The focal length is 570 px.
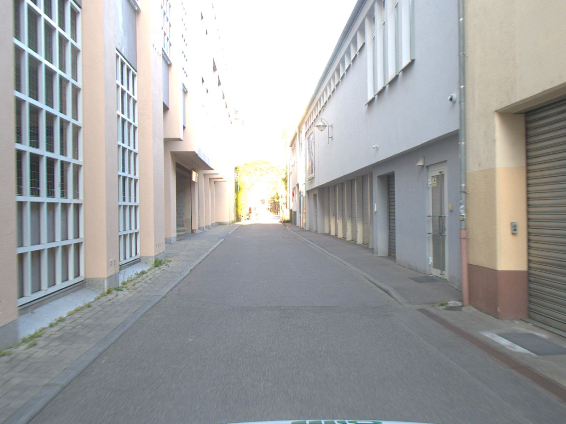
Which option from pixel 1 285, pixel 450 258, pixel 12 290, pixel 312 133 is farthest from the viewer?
pixel 312 133

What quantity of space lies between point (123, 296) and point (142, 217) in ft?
15.5

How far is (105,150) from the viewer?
31.7ft

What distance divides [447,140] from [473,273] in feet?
9.33

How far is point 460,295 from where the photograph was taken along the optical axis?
9792mm

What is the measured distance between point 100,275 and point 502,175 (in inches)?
259

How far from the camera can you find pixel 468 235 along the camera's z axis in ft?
29.7

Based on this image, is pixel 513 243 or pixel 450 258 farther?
pixel 450 258

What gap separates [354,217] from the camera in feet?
83.7

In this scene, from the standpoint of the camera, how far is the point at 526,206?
8003 mm

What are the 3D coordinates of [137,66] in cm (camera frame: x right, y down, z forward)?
(-349, -333, 1385)

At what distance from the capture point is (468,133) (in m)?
9.06

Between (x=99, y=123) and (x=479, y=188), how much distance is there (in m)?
6.26

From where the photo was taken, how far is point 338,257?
17580 mm

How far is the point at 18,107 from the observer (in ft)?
22.9

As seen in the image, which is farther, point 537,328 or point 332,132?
point 332,132

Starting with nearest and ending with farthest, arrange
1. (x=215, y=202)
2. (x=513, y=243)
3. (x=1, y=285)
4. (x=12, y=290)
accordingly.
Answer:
(x=1, y=285) < (x=12, y=290) < (x=513, y=243) < (x=215, y=202)

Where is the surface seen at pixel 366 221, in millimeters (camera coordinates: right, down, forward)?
(3360, 356, 22821)

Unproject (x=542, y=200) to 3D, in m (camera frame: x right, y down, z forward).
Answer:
(3.52, -0.15, 7.62)

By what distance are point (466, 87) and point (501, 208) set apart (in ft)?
6.86

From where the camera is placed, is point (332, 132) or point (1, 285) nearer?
point (1, 285)

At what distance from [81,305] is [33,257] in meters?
1.20

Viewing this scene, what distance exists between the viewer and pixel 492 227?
327 inches
